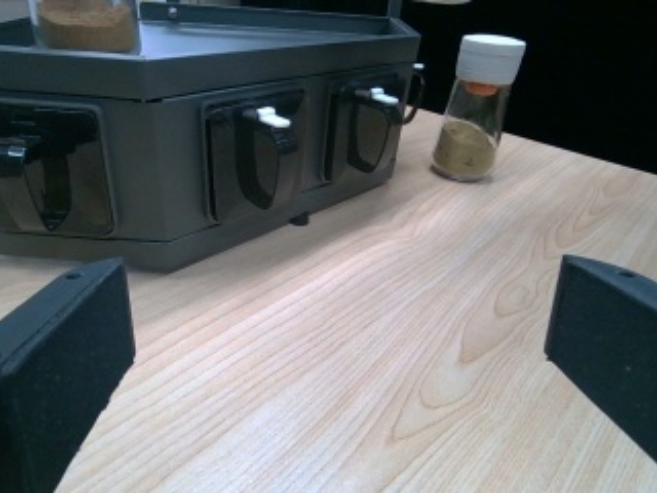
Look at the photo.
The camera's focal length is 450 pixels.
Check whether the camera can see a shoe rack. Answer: nope
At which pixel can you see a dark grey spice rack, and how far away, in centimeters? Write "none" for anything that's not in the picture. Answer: (163, 70), 27.4 cm
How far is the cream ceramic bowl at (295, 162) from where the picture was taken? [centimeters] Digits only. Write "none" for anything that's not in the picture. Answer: none
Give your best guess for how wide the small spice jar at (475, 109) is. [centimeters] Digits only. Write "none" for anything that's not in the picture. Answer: 6.5
